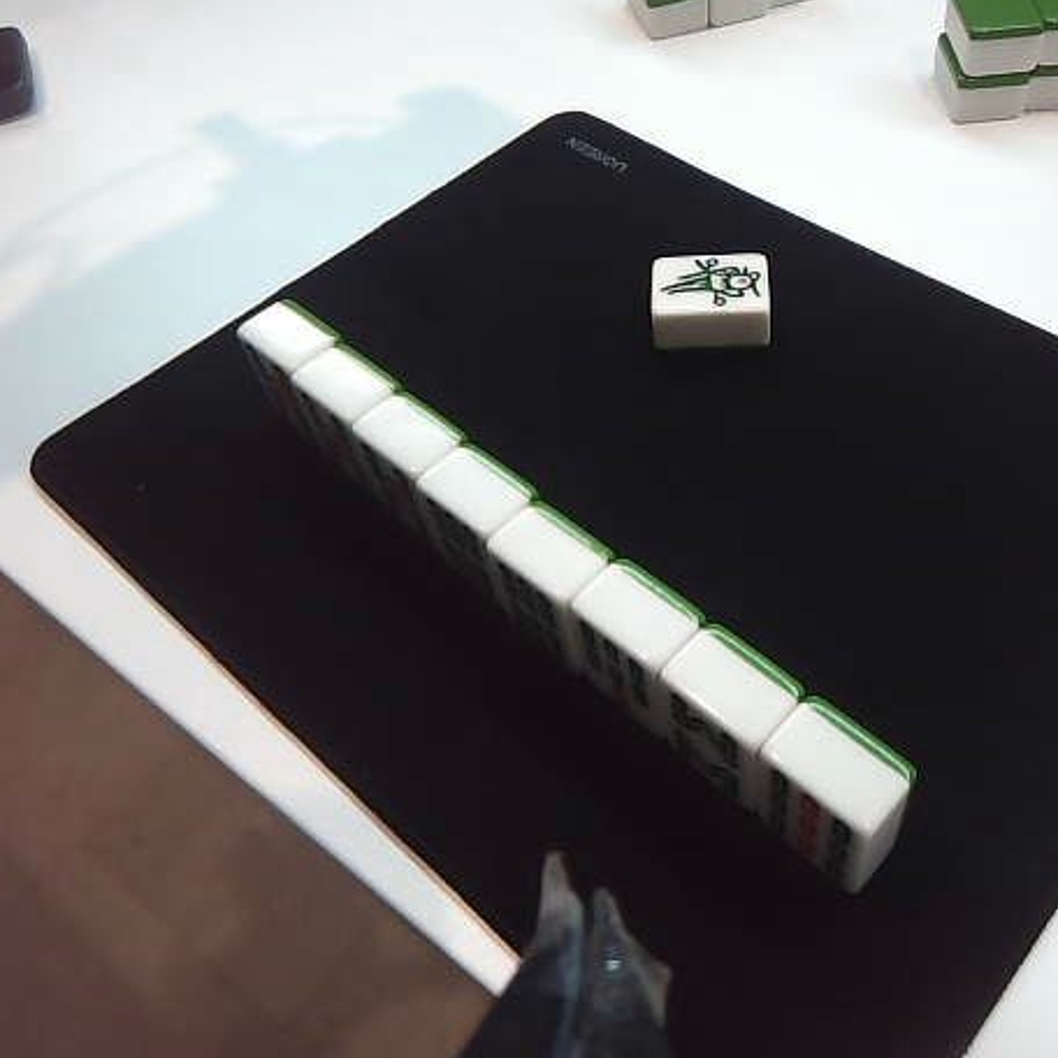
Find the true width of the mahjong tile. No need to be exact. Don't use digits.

Four centimetres.

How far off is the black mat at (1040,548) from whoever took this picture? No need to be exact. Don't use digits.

Thirty-four centimetres.

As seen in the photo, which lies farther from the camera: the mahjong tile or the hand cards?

The mahjong tile.

